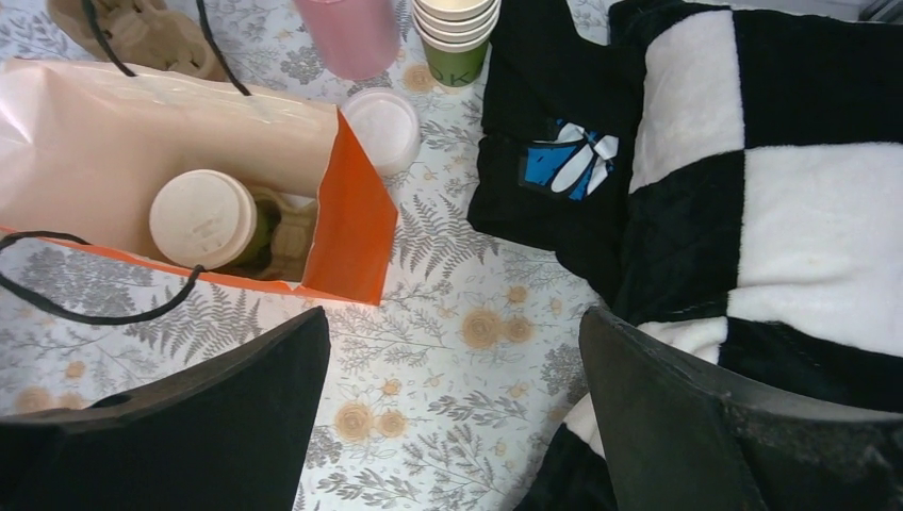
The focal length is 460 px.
By how much should the gripper move forward to bring its tips level with the orange bag located at (104,132) in inches?

Approximately 8.5 inches

State the lateral offset of the orange bag located at (104,132) with respect to the gripper tips. (in inches)

10.5 inches left

